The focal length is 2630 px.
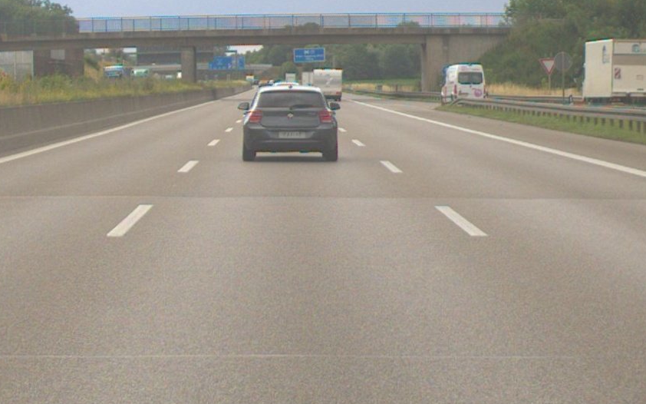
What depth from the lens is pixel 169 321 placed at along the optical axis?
16151 mm

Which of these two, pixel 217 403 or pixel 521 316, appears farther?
pixel 521 316

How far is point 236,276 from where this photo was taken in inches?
765

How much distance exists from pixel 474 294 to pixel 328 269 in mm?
2277

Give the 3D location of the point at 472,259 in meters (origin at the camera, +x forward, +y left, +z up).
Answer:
(21.60, -1.22, -0.47)

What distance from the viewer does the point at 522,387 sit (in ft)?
42.2

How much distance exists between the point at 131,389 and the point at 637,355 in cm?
311

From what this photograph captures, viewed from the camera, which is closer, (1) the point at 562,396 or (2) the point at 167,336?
(1) the point at 562,396

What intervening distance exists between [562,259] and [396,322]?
18.3 ft

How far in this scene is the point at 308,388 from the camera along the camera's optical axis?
502 inches

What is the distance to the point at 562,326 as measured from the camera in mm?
15924

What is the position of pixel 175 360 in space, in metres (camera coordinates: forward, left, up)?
(14.04, 0.79, -0.84)

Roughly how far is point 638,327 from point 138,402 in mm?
4617

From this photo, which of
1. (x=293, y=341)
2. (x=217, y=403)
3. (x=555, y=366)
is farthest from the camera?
(x=293, y=341)

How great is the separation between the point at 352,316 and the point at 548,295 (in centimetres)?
219

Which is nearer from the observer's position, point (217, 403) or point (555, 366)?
point (217, 403)

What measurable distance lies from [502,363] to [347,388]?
1.36 metres

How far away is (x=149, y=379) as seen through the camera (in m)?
13.1

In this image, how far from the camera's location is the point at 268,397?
40.7ft

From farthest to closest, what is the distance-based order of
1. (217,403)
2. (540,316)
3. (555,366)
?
1. (540,316)
2. (555,366)
3. (217,403)

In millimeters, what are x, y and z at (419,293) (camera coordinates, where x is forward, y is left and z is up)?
(18392, -670, -635)

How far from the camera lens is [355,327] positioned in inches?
624

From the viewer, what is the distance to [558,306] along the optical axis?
56.6 ft
